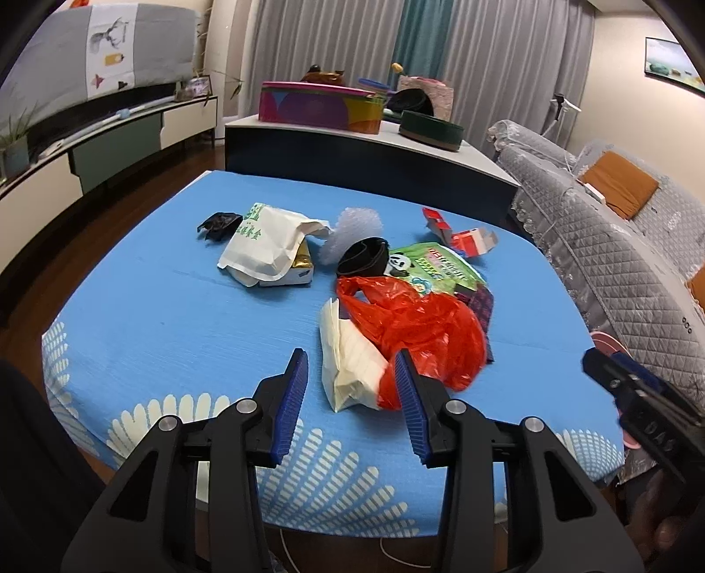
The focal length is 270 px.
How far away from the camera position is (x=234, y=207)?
363 mm

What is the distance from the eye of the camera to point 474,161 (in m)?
0.487

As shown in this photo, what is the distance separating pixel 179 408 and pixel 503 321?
0.333m

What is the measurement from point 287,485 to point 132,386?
142mm

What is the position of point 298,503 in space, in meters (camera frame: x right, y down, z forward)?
(-0.034, 0.136, 0.129)

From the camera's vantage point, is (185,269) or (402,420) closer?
(402,420)

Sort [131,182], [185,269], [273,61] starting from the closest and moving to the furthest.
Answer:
1. [185,269]
2. [131,182]
3. [273,61]

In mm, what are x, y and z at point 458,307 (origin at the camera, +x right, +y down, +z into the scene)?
(64, 12, 157)

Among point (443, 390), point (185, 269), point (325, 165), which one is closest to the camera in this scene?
point (443, 390)

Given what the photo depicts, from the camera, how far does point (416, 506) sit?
5.28 inches

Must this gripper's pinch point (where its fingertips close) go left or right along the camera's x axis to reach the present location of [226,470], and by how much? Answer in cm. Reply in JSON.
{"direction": "left", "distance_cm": 3.1}

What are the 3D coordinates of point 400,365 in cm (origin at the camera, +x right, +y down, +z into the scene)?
(2.0, 3.3, 11.1)

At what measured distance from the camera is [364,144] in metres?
0.426

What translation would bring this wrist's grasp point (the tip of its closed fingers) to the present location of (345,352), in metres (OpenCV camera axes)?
(-0.005, 0.008, 0.045)

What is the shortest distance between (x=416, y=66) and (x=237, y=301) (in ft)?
7.235

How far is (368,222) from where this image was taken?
293mm

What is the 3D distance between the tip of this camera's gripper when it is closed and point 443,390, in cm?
5.4

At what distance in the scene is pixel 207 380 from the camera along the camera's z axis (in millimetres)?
176

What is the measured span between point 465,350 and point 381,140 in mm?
397

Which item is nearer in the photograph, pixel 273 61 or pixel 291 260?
pixel 291 260

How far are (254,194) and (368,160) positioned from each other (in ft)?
0.669

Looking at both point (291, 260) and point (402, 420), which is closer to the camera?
point (402, 420)

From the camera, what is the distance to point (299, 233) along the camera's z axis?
9.56 inches

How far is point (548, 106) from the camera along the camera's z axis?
1504 mm

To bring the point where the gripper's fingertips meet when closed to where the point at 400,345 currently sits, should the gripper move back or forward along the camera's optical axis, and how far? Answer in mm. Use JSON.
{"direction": "forward", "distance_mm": 38}

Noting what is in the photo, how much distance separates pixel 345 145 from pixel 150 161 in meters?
1.422

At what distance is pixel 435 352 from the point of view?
153mm
